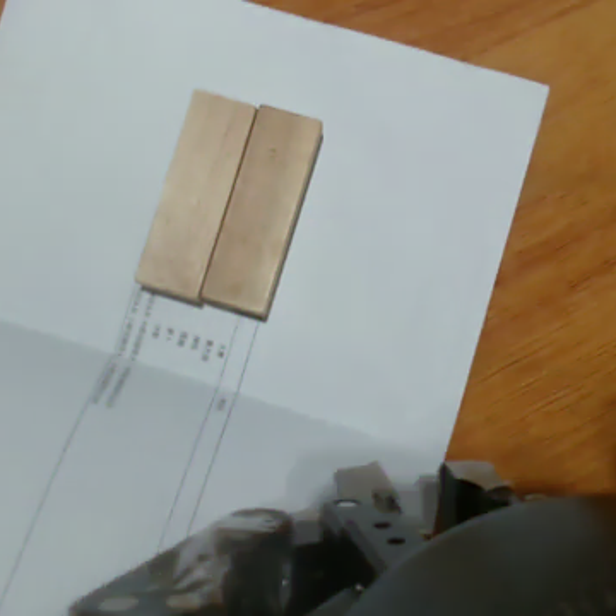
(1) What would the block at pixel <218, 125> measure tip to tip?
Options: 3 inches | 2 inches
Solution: 3 inches
